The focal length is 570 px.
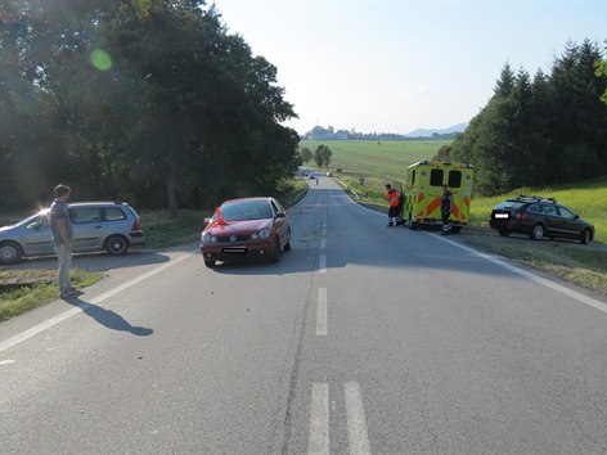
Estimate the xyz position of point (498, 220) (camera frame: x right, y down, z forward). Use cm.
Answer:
(808, -29, 2359)

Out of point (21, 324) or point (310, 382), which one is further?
point (21, 324)

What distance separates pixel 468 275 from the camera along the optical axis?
10865mm

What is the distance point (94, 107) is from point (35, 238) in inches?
551

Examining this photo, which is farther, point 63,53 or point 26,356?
point 63,53

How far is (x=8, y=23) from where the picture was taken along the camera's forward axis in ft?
127

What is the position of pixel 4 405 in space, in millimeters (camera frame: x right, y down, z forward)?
(-2424, 1446, 4733)

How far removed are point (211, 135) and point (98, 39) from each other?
7.66 meters

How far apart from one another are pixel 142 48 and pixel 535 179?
4658 centimetres

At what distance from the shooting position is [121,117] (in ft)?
92.8

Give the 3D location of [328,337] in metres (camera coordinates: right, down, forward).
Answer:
(0.28, 1.24, 6.45)

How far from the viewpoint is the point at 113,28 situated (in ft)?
93.7

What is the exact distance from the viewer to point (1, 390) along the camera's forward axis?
514cm

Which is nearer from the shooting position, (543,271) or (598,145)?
(543,271)

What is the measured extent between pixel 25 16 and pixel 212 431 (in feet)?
134

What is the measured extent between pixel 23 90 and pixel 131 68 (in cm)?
1481

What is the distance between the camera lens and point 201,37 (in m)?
29.3

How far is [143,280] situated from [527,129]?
58292mm

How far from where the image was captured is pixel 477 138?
217ft

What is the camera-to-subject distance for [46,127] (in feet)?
129

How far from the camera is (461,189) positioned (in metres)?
22.4

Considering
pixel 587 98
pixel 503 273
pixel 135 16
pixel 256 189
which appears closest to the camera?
pixel 503 273

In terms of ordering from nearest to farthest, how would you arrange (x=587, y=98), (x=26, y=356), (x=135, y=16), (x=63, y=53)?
1. (x=26, y=356)
2. (x=135, y=16)
3. (x=63, y=53)
4. (x=587, y=98)
